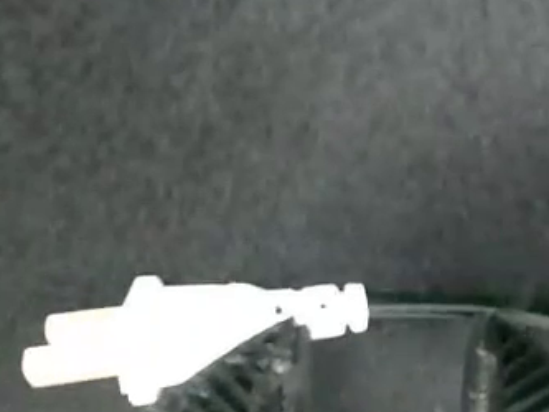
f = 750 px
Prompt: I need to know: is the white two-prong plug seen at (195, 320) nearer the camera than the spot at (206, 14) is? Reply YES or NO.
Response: NO

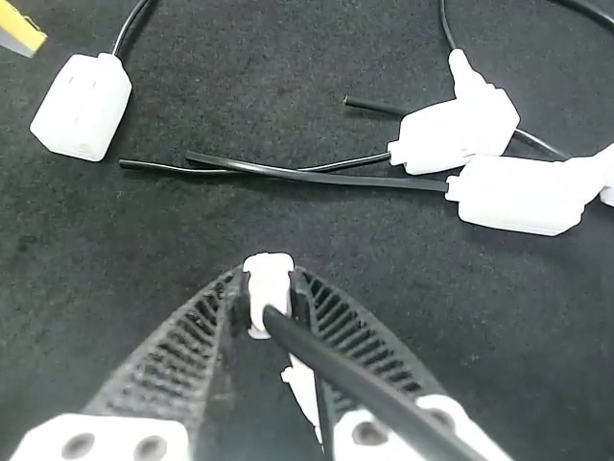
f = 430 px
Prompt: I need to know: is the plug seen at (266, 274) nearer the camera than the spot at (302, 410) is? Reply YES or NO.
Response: YES

